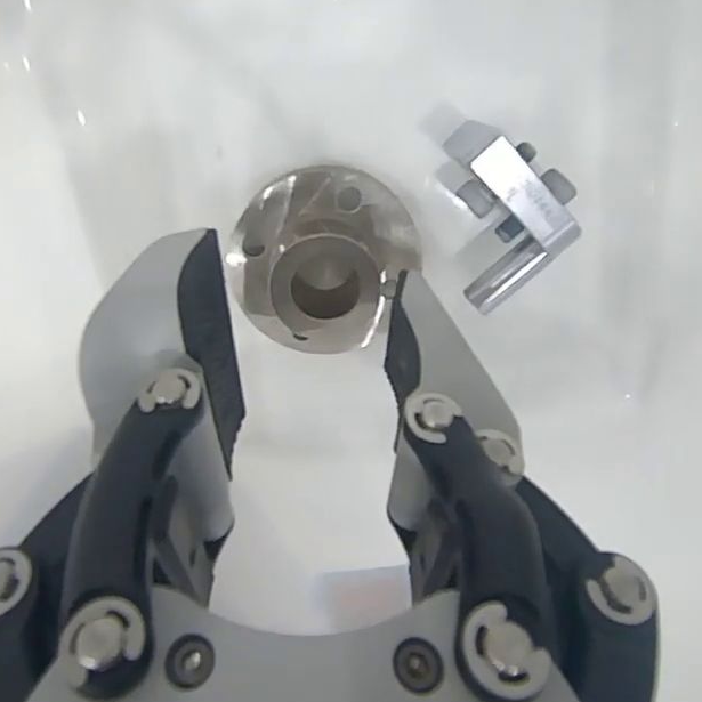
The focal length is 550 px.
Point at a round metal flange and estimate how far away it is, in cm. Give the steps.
Pixel: (319, 249)
Edge pixels: (268, 334), (372, 177)
Apparent size = √((372 - 268)² + (334 - 177)²) = 188 px
Actual size ≈ 5.1 cm
Depth = focal length · actual size / apparent size = 550 · 5.1 / 188 = 14.9 cm
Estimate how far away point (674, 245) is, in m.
0.159
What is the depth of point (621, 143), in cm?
15.0
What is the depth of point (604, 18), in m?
0.139
